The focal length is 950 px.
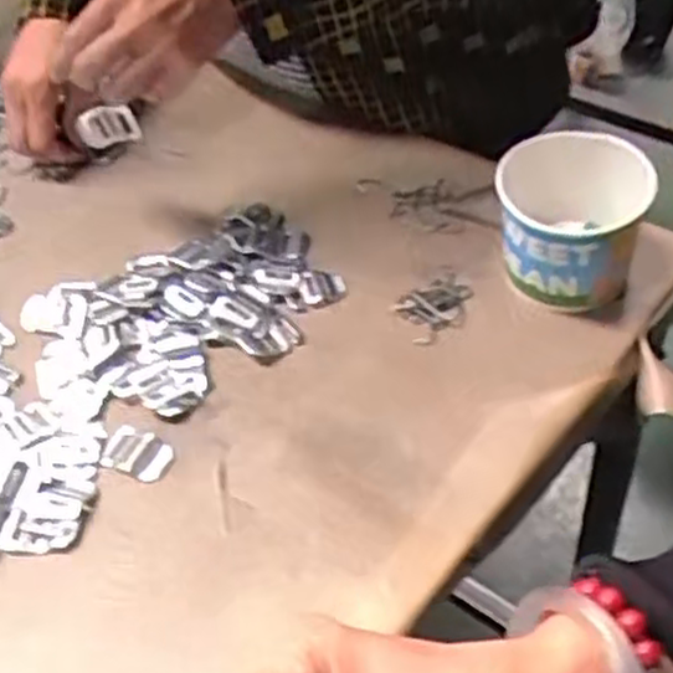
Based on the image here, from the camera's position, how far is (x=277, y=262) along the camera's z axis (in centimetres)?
65.0

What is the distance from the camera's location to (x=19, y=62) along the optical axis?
28.35 inches

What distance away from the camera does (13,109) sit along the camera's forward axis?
739 mm

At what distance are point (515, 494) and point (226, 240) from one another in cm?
27.0

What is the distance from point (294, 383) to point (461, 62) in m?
0.284

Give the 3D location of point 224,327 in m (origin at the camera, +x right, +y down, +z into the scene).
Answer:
(-0.071, -0.006, 0.609)

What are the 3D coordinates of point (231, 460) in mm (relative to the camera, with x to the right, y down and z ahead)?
(-60, 71, 550)

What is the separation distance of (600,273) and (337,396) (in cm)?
17.3

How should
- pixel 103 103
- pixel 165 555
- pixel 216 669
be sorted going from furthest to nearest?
pixel 103 103 → pixel 165 555 → pixel 216 669

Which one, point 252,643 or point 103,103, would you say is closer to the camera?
point 252,643

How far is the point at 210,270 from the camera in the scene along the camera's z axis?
0.638m

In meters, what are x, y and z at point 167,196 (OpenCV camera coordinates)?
(-0.122, -0.100, 0.698)

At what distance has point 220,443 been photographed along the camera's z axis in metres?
0.561

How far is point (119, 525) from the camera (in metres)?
0.530

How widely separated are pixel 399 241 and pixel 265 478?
209 millimetres

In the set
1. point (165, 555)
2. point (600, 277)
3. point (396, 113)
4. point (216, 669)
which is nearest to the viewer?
point (216, 669)

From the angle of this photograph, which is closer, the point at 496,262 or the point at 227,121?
the point at 496,262

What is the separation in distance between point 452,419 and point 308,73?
1.025ft

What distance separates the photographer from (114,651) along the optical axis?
47.9 cm

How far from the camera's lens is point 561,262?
22.44 inches

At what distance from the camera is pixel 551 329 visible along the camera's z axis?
589 mm

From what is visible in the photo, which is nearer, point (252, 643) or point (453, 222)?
point (252, 643)

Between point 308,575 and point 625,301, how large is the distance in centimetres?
27.1
